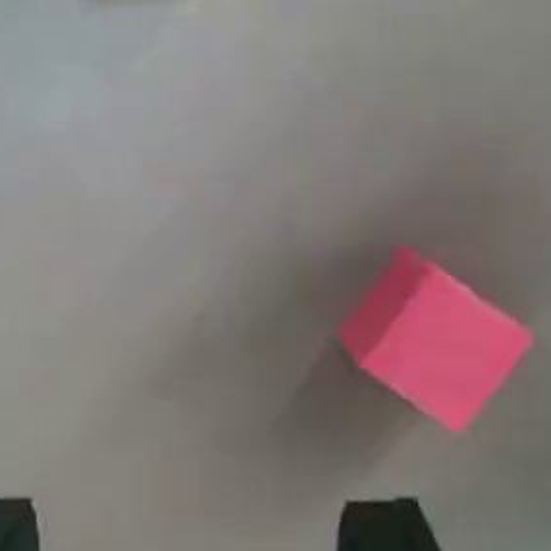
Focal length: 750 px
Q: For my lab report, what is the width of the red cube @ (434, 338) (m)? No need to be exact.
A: 0.08 meters
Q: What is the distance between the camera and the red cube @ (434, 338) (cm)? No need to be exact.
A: 34 centimeters
